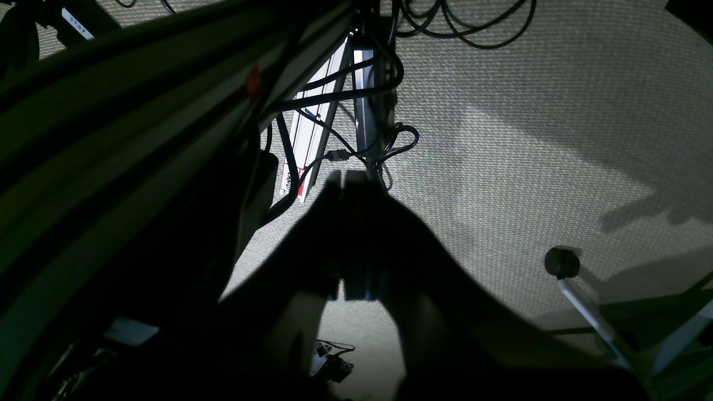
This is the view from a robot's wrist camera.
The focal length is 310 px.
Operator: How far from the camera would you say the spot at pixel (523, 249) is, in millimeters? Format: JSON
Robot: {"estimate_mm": 720}
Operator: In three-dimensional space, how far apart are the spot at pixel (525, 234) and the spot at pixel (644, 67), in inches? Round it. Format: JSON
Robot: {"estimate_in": 14}
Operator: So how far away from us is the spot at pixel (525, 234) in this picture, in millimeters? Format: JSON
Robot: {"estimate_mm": 690}
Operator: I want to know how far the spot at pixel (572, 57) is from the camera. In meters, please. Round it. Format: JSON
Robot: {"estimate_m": 0.46}
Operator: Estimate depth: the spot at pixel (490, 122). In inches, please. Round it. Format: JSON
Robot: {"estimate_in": 21}
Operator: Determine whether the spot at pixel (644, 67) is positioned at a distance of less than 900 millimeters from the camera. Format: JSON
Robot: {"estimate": true}
